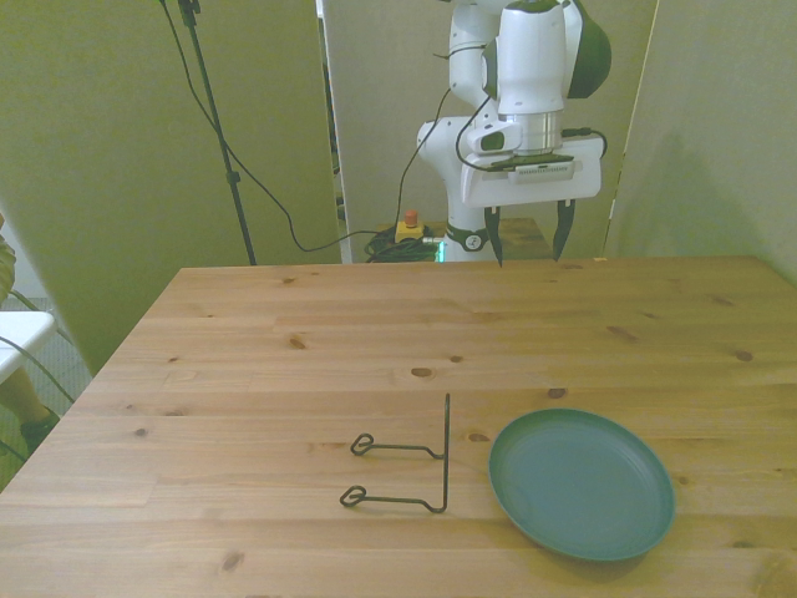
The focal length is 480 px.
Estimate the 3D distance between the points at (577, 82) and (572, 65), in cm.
2.6
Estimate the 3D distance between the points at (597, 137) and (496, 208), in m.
0.165
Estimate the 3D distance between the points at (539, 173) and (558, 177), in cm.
2.7
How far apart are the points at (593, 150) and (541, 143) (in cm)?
8.6
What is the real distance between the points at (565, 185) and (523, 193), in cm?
6.0
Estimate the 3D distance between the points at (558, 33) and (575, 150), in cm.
15.0
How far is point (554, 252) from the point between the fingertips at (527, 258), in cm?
4.2
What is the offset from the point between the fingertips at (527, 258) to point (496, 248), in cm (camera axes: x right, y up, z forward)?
-5.3, 1.4, -2.0
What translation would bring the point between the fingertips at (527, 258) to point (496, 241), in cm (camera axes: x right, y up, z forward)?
-5.4, 2.4, -2.5
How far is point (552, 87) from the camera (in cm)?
61.3
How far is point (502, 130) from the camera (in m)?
0.643
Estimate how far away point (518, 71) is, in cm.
60.5
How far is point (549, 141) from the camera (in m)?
0.639
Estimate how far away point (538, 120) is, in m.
0.624
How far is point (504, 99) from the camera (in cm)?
64.0
